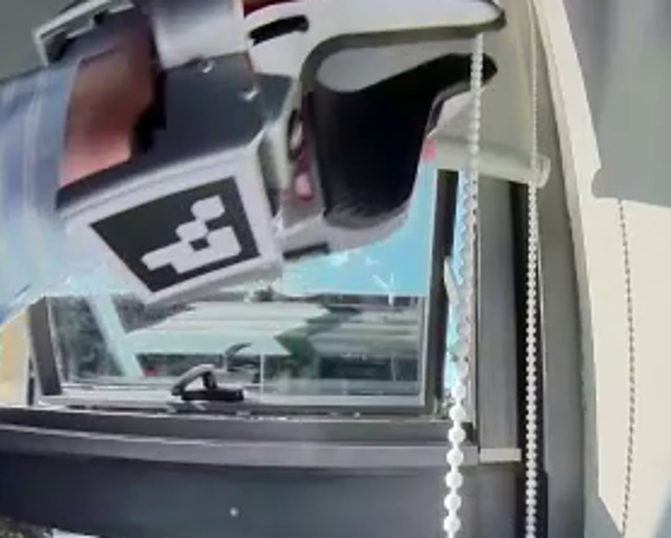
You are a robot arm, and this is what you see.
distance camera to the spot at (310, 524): 9.1 in
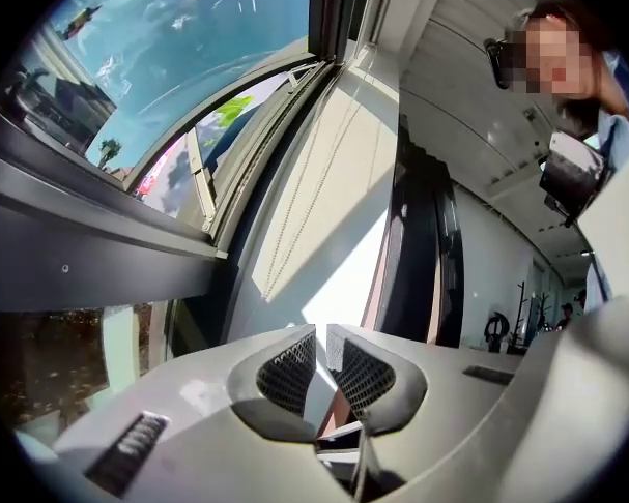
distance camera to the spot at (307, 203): 12.5 in
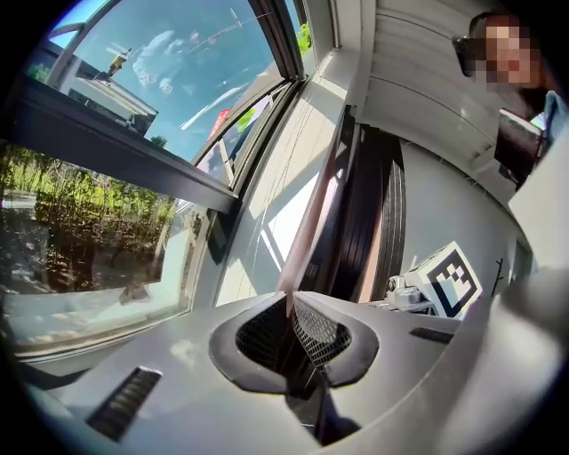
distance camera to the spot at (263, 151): 20.8 in
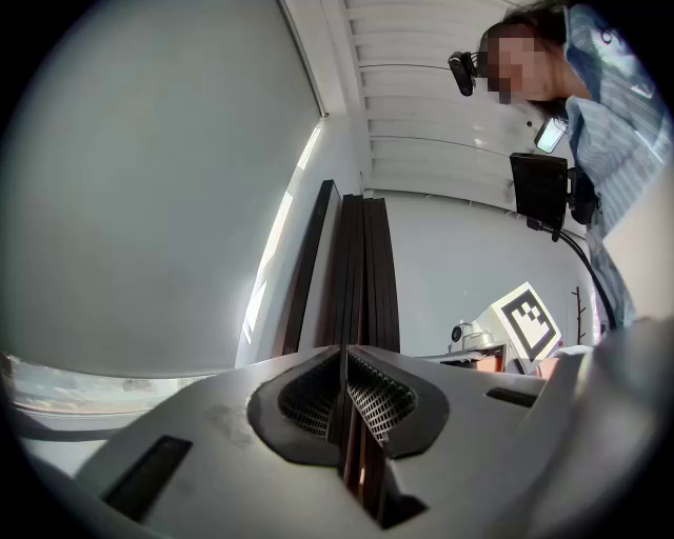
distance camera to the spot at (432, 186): 70.2 in
